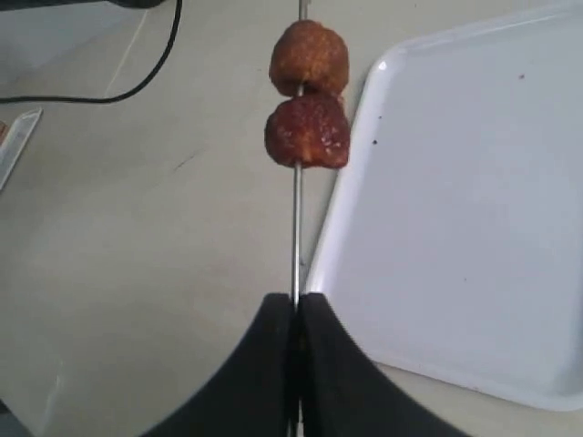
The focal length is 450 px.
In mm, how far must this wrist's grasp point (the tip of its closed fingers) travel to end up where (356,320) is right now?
202

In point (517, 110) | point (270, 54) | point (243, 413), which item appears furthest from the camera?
point (270, 54)

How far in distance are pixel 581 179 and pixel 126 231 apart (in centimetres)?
48.3

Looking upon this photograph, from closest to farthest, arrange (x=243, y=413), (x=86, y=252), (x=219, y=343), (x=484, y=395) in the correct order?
(x=243, y=413) → (x=484, y=395) → (x=219, y=343) → (x=86, y=252)

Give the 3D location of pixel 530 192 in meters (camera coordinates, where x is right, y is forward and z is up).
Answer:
(0.146, 0.275, 0.005)

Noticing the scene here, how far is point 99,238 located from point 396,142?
1.393ft

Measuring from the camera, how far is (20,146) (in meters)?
0.98

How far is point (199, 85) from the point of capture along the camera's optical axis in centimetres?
61.1

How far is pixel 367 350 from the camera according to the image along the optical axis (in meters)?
0.29

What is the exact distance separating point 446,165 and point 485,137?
0.03 metres

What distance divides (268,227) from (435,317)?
0.18 meters

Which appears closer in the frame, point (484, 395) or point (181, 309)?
point (484, 395)

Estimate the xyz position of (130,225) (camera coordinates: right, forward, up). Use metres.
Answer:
(-0.199, 0.565, -0.031)

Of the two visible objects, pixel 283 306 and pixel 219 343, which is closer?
pixel 283 306

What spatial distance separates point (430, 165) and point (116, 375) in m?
0.36

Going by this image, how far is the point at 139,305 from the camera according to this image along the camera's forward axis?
48.0 cm

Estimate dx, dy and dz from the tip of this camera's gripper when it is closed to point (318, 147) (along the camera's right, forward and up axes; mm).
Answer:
(5, -12, 46)

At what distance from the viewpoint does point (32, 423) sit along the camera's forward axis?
0.51 m

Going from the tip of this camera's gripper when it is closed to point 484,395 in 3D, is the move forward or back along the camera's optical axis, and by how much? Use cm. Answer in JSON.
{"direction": "forward", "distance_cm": 12.5}

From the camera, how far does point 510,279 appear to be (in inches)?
10.28

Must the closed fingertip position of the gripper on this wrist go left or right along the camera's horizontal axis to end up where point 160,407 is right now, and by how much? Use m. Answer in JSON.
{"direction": "left", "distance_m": 0.114}

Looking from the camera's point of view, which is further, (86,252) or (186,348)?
(86,252)

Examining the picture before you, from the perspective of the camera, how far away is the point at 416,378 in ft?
0.89

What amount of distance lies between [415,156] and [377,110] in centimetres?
6.4

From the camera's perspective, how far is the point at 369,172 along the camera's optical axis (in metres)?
0.36

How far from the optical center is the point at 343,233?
13.72 inches

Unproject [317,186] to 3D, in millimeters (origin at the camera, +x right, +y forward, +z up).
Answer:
(24, 393, 13)
